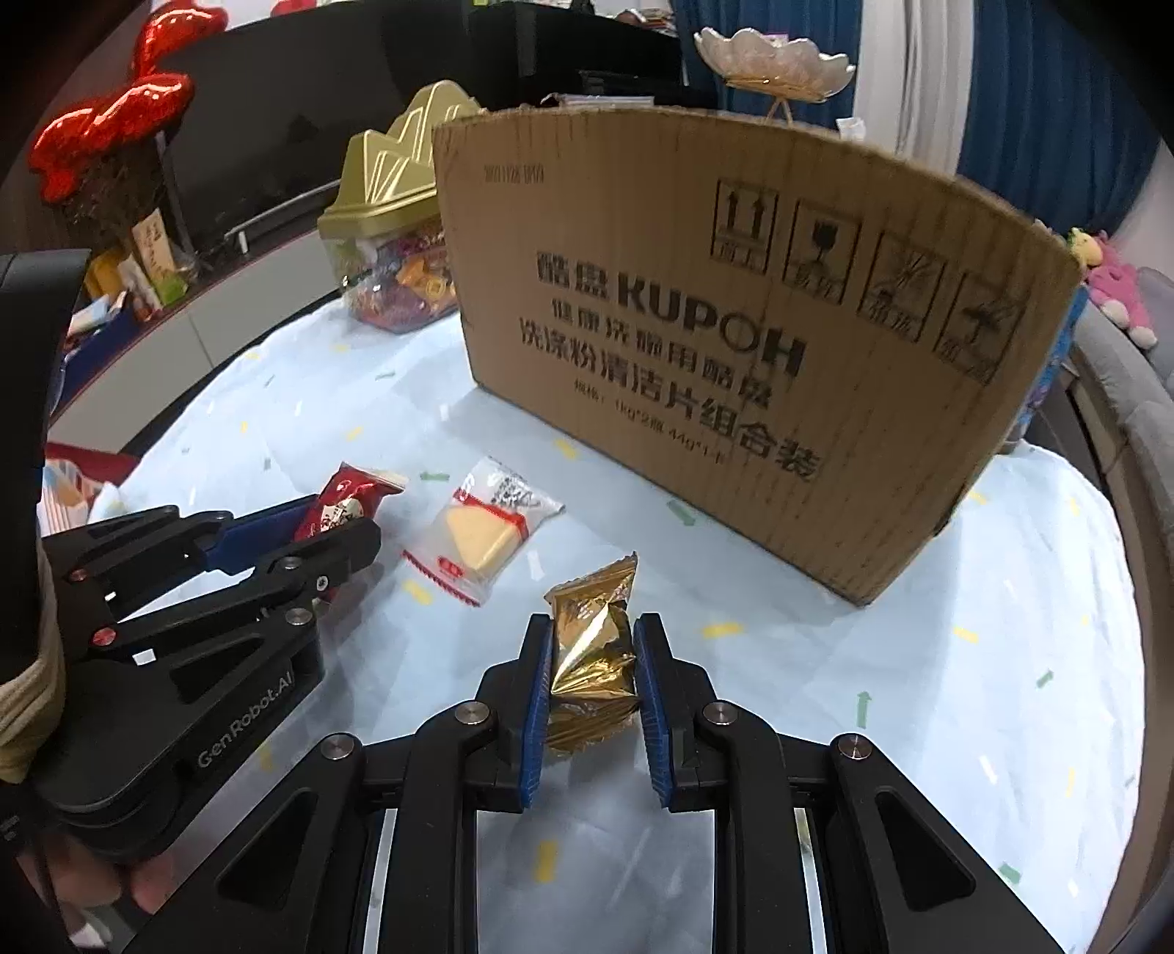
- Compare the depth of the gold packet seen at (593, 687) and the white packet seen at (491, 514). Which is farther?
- That's the white packet.
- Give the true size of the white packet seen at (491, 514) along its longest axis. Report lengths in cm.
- 5.7 cm.
